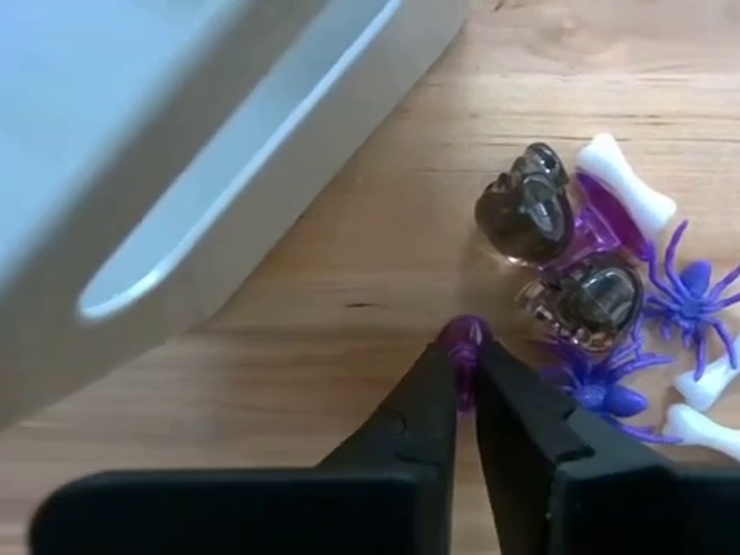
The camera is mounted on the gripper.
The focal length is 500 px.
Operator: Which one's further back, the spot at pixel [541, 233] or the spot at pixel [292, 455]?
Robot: The spot at pixel [292, 455]
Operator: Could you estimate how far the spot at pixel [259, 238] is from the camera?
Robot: About 11.1 cm
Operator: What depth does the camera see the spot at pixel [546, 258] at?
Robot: About 10.4 cm
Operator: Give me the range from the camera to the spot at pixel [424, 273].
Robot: About 11.7 cm
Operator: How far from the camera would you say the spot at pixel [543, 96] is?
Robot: About 11.2 cm
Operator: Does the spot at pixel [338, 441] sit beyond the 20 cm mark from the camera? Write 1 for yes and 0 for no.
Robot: 0
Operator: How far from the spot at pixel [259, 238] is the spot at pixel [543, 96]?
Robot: About 7.2 cm
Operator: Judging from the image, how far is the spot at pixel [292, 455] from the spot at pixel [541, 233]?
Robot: About 7.8 cm
